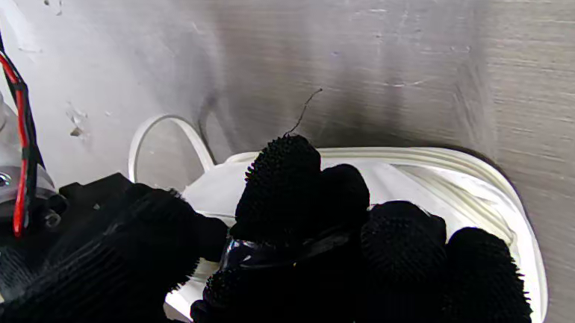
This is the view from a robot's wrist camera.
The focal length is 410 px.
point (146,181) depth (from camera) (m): 0.461
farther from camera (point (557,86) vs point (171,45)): point (171,45)
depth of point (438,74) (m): 0.204
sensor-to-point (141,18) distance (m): 0.326
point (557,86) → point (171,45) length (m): 0.258
